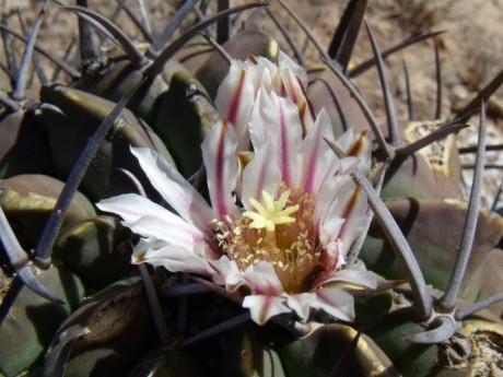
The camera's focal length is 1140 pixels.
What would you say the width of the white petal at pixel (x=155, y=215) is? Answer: 4 mm
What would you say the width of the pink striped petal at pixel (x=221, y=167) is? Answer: 4 mm
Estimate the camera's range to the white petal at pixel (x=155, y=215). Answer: 152 mm
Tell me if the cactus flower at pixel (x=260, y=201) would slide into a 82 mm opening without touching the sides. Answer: yes
